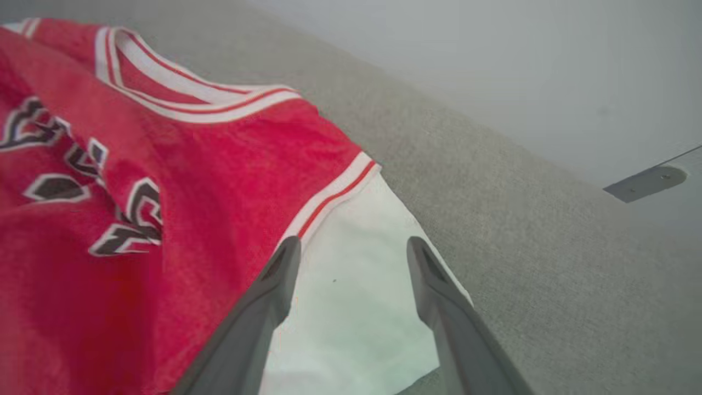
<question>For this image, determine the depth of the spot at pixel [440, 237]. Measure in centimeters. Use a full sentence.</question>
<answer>From the lens, the spot at pixel [440, 237] is about 19.4 cm away.</answer>
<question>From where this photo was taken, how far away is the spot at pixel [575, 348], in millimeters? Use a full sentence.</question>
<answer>From the viewpoint of this photo, the spot at pixel [575, 348] is 174 mm away.</answer>
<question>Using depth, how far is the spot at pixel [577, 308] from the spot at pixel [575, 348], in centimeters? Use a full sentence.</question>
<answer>The segment joining the spot at pixel [577, 308] and the spot at pixel [575, 348] has a length of 2.8 cm.</answer>
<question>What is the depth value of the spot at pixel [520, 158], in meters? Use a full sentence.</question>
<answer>The camera is separated from the spot at pixel [520, 158] by 0.228 m.</answer>
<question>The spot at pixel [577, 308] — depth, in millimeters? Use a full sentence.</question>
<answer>The spot at pixel [577, 308] has a depth from the camera of 184 mm.</answer>
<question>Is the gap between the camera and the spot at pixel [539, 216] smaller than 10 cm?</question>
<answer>No</answer>
